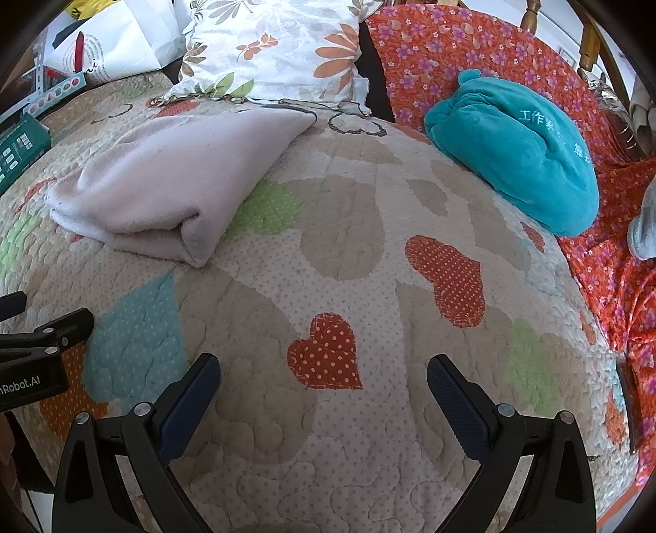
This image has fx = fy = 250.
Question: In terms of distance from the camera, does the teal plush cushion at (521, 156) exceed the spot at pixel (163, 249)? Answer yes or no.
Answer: Yes

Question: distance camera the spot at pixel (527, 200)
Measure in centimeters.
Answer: 29.6 cm

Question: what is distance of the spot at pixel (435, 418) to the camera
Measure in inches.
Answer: 4.6 in

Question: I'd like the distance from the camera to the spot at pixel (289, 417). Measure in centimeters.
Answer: 10.7 cm

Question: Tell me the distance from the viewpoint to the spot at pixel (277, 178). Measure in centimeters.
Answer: 22.3 cm

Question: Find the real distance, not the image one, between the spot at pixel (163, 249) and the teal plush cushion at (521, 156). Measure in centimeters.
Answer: 46.3 cm

